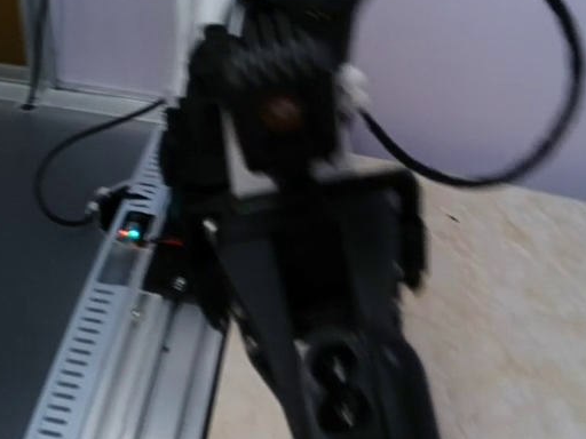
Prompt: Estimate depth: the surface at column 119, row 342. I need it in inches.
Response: 18.4 inches.

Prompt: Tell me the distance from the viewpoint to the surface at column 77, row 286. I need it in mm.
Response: Somewhere near 505 millimetres.

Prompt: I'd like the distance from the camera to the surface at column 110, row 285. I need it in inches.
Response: It's 20.1 inches away.

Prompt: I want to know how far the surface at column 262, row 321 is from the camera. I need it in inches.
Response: Around 7.7 inches.

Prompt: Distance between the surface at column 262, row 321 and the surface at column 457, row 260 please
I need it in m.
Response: Best guess: 0.451 metres.

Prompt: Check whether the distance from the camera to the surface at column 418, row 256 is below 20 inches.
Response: yep

